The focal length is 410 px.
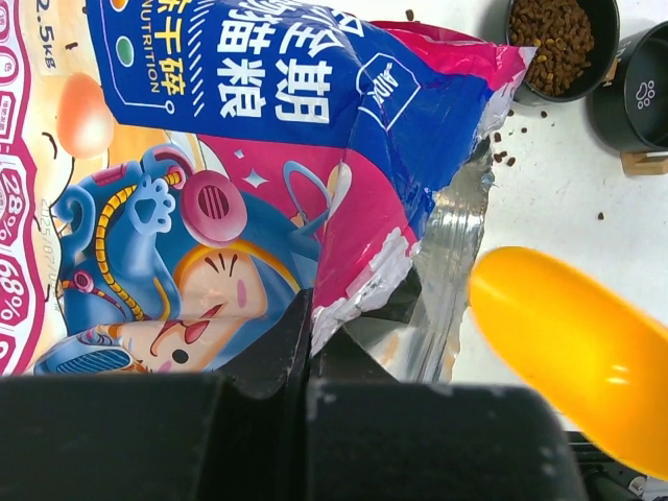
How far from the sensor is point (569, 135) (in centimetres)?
45.2

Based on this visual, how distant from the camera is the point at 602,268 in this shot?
1.613 ft

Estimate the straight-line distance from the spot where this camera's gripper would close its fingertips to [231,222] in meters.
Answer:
0.054

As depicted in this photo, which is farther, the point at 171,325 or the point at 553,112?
the point at 553,112

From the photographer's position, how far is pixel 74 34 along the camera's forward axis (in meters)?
0.170

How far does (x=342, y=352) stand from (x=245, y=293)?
96 mm

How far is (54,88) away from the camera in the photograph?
0.179 meters

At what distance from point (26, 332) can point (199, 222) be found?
103 millimetres

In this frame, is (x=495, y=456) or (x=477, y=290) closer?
(x=495, y=456)

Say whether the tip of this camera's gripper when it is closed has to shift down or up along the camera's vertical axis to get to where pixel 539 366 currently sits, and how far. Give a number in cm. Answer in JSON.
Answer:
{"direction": "down", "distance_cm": 3.6}

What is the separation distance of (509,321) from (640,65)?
1.317 ft

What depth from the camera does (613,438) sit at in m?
0.180

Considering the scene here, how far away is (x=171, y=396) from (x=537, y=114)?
495mm

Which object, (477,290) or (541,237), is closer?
(477,290)

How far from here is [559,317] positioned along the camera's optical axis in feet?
0.627

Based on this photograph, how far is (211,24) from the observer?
154 millimetres

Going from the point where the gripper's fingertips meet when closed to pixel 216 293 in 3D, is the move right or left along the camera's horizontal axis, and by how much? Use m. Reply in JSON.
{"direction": "left", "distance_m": 0.046}

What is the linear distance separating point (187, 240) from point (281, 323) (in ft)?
0.285

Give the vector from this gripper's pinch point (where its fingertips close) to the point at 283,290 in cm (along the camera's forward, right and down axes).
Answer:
(2.3, -1.5, -0.2)

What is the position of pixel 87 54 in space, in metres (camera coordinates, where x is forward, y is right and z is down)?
(0.172, -0.104, -0.085)

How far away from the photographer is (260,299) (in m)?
0.177

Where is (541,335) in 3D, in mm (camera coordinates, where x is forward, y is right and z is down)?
(194, 100, 38)

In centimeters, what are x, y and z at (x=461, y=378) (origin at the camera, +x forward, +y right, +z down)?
(46.5, 14.8, 14.0)

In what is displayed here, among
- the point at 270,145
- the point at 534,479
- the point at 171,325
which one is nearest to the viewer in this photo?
the point at 534,479

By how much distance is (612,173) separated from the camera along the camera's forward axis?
474 millimetres

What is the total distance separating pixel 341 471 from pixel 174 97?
0.563ft

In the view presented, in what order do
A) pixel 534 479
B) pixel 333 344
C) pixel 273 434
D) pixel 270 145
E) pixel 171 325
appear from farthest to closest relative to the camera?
pixel 171 325 > pixel 270 145 > pixel 333 344 > pixel 273 434 > pixel 534 479
